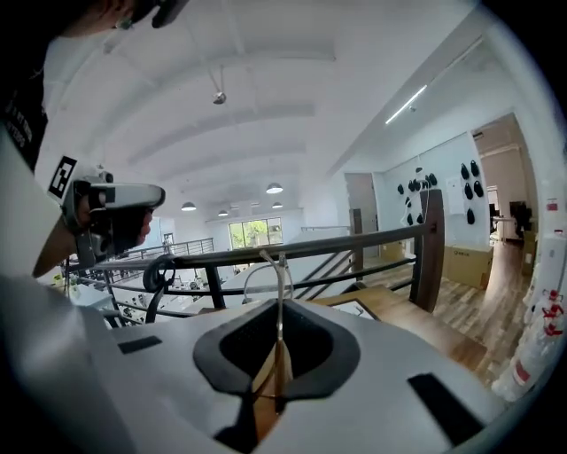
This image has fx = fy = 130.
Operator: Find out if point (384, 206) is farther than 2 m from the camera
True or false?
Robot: true
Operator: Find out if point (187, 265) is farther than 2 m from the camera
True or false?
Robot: false
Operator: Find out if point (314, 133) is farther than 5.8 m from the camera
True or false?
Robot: false
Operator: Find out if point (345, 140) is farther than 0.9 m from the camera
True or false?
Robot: true
